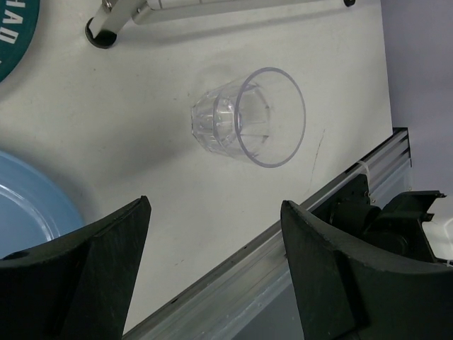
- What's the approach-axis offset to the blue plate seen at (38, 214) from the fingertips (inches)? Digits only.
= 1.0
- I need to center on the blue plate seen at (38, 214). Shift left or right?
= left
